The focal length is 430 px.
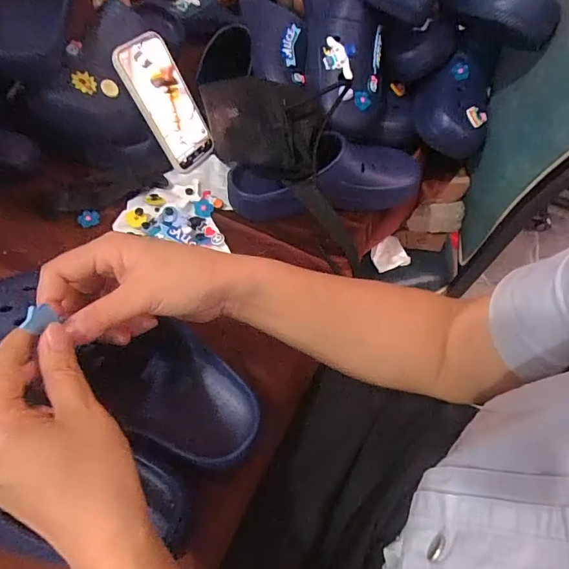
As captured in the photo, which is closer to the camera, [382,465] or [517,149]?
[382,465]

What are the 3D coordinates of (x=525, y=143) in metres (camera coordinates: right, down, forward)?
(0.331, -0.193, 0.594)

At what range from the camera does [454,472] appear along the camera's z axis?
0.830ft

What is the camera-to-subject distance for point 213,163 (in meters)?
0.631

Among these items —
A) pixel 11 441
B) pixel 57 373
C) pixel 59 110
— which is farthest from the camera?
pixel 59 110

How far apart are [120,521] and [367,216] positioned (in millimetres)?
484

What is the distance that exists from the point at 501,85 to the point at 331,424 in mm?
555

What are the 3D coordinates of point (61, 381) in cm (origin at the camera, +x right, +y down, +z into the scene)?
(-12.6, 5.5, 24.5)

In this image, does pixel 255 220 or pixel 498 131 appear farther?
pixel 498 131

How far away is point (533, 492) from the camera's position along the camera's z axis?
21.5cm

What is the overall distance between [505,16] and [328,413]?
52.1 cm

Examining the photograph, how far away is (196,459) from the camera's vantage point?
346 mm

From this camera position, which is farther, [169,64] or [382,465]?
[169,64]

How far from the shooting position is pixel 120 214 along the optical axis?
0.540 meters

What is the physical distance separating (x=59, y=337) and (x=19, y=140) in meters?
0.384

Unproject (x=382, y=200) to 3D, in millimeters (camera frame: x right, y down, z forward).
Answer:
(134, -115, 591)

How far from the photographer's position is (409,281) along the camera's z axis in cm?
76.5

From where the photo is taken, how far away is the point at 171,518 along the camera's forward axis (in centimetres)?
33.5

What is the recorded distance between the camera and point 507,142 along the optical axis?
0.628m

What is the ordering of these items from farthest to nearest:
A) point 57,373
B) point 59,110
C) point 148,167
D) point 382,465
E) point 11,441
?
point 148,167 → point 59,110 → point 382,465 → point 57,373 → point 11,441

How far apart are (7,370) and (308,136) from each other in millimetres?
431

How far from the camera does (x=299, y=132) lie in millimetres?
538
